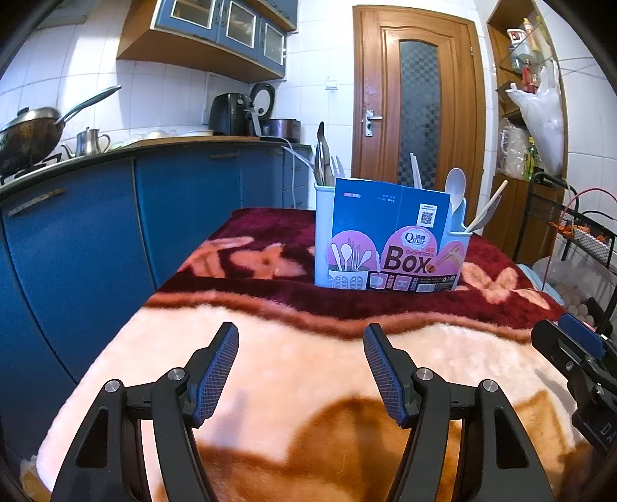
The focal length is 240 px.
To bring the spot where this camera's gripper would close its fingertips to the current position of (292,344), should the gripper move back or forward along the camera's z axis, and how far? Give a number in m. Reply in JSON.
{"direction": "forward", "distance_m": 0.051}

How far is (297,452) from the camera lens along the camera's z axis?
0.102m

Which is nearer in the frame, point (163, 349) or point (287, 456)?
point (287, 456)

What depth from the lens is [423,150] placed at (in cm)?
120.3

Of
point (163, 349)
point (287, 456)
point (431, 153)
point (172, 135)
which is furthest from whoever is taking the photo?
point (431, 153)

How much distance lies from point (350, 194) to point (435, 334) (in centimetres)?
15.3

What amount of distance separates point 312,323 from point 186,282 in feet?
0.521

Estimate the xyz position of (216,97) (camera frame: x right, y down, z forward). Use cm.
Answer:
(-45.7, -87.1, 96.5)

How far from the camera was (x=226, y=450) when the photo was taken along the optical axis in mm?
99

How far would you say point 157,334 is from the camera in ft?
0.583

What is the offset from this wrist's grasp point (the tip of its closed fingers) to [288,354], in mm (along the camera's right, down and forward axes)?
(-11, 34, 42)

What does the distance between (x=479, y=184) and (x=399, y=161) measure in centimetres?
54.8

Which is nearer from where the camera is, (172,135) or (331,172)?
(331,172)

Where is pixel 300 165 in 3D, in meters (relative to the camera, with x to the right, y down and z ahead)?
(-0.019, -0.608, 1.378)

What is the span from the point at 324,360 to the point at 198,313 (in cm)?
12.7

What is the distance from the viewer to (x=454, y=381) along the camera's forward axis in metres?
0.137

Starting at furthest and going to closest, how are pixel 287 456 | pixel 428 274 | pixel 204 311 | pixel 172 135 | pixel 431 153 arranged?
pixel 431 153
pixel 172 135
pixel 428 274
pixel 204 311
pixel 287 456

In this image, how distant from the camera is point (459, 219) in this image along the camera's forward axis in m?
0.255

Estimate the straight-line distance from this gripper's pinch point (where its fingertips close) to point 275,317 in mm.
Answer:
85

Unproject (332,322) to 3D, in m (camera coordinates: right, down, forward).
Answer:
(0.026, 0.052, 0.205)

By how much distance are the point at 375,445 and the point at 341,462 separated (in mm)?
23

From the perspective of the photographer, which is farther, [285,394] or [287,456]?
[285,394]

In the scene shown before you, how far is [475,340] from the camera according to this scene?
17.2cm

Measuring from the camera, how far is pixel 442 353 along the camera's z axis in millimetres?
165

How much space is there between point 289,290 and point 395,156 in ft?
4.516

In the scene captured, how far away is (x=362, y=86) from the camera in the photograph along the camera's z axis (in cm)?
115.2

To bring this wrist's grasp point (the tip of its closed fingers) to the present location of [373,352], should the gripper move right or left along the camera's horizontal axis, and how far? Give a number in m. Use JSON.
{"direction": "right", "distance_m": 0.032}
